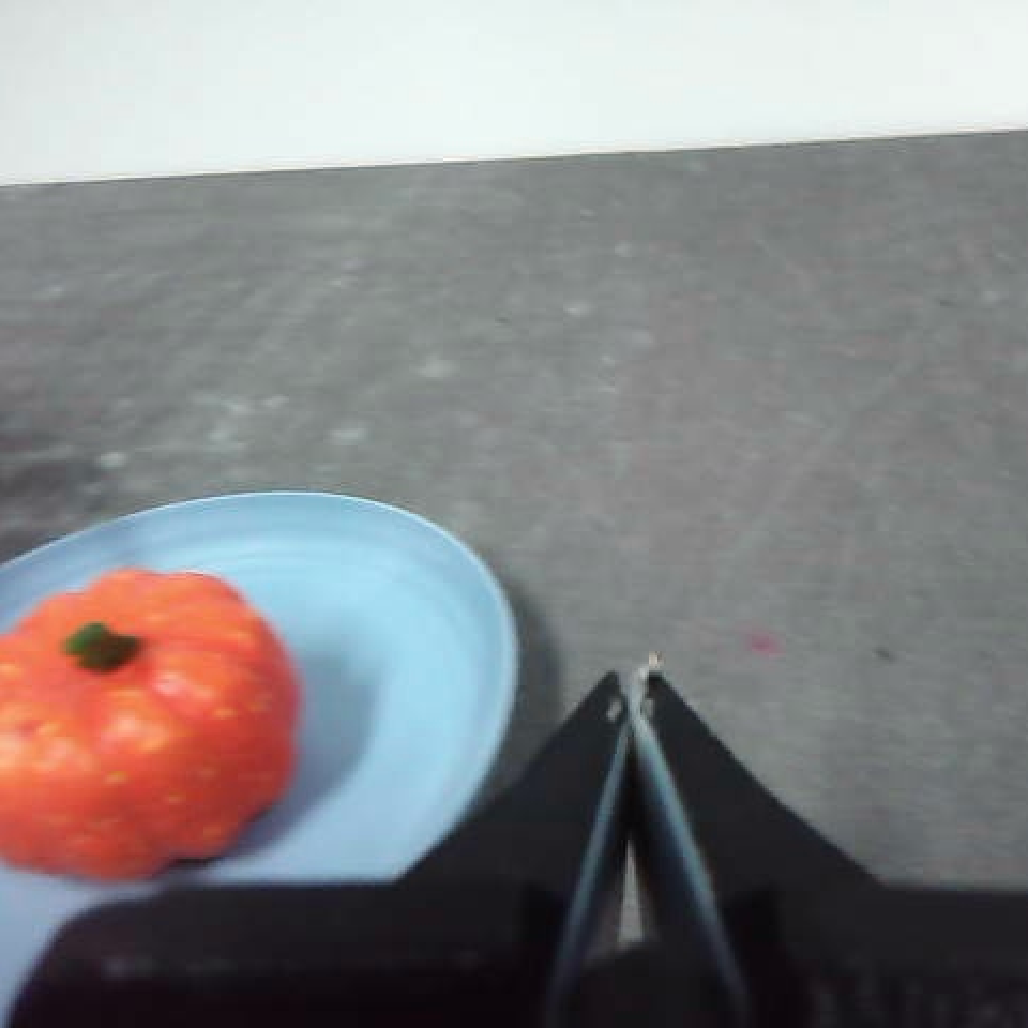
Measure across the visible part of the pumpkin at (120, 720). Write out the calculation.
True size ≈ 7.7 cm
Edge pixels: (67, 592), (179, 860)
Apparent size = √((179 − 67)² + (860 − 592)²) = 290 px
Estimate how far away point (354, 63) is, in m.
0.719
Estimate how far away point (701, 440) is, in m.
0.396
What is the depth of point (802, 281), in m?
0.512
